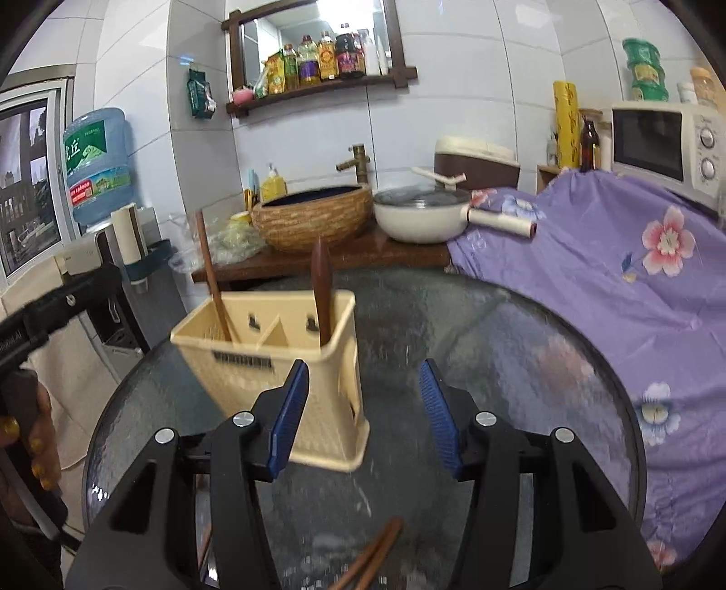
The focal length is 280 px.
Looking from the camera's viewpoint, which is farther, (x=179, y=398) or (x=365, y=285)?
(x=365, y=285)

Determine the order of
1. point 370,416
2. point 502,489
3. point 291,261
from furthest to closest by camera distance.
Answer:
point 291,261 > point 370,416 > point 502,489

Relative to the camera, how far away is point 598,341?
15.07 inches

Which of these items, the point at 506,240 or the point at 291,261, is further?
the point at 291,261

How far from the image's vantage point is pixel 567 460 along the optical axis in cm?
5.1

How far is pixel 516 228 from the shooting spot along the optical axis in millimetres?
574

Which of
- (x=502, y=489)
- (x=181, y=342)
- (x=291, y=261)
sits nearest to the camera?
(x=502, y=489)

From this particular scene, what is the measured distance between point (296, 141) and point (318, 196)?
0.27m

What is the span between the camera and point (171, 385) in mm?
349

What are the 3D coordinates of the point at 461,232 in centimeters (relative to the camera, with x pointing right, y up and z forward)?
(26.3, 16.1, 70.3)

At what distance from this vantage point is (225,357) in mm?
175

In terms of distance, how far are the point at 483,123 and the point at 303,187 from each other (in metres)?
0.79

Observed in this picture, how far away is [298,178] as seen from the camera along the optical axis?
3.514 ft

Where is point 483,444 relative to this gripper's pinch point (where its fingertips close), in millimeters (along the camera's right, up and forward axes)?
(33, -7, -63)

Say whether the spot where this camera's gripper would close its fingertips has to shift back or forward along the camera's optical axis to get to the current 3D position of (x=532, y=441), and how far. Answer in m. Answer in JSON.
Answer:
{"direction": "back", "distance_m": 0.064}

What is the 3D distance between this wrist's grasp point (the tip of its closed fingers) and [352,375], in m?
0.09

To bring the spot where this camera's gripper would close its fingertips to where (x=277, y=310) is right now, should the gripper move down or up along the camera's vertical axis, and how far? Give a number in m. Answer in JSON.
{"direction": "up", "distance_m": 0.022}

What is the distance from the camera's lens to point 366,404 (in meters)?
0.31

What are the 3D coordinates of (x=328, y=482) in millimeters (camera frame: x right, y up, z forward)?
(-33, -179, 219)

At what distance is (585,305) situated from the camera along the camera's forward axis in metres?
0.44

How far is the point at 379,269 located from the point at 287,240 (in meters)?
0.29

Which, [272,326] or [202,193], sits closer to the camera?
[272,326]

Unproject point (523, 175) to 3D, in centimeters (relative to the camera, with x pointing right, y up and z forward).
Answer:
(67.3, 49.2, 95.7)

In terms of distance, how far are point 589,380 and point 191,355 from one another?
0.44 metres

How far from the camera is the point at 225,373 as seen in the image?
18.5cm

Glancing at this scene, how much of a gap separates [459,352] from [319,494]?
0.25 metres

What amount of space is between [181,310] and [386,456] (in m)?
1.02
